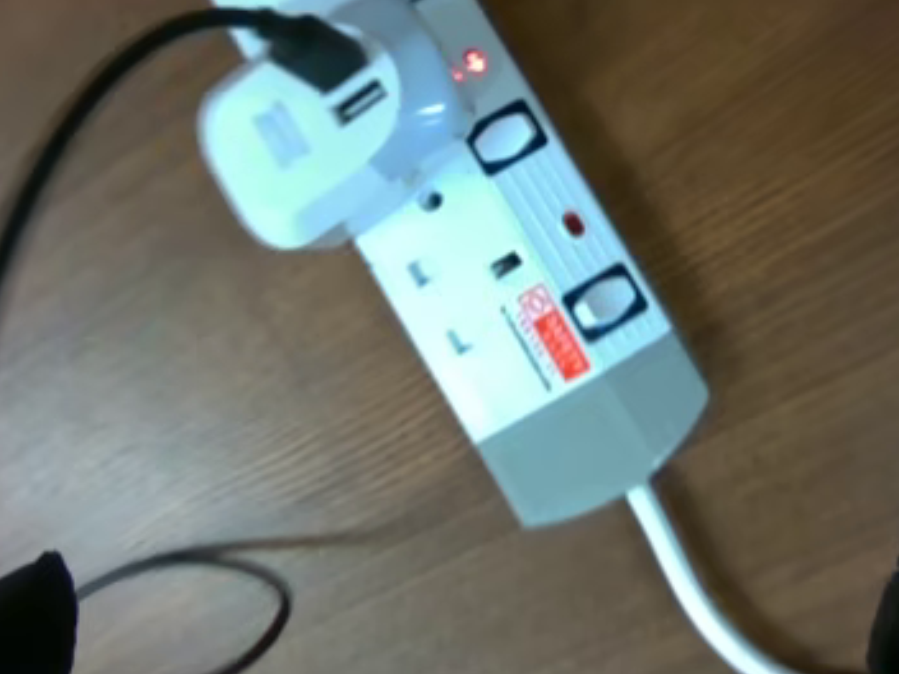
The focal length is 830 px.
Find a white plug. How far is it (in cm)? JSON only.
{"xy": [315, 154], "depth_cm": 20.8}
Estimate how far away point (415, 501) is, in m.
0.271
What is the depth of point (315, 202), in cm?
21.2
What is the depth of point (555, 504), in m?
0.237
